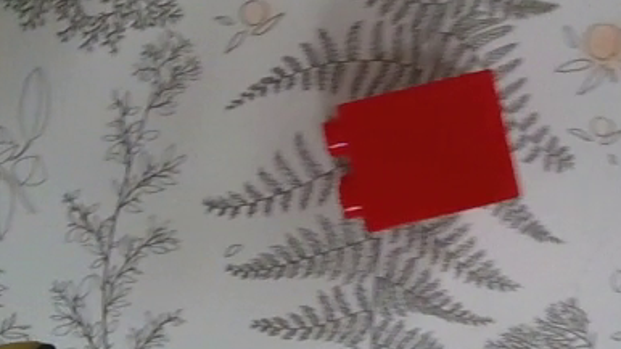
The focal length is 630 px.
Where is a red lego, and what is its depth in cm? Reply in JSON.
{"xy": [427, 148], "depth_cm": 15.2}
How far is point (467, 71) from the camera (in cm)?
17.9
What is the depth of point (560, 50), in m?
0.179
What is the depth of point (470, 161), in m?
0.151
